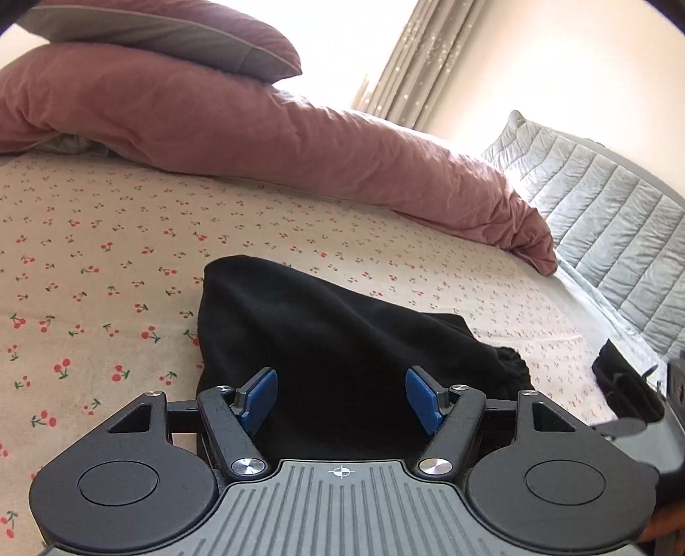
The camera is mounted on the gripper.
The nearer to the camera, of point (116, 195) and point (348, 202), is point (116, 195).
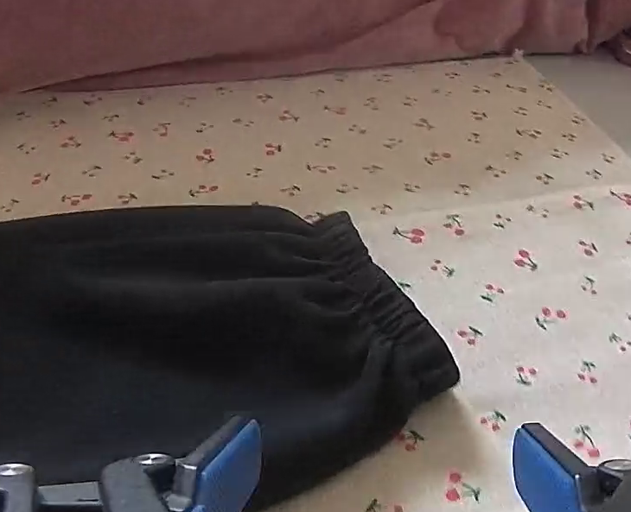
The nearer to the camera, of point (298, 173) and point (406, 468), is point (406, 468).
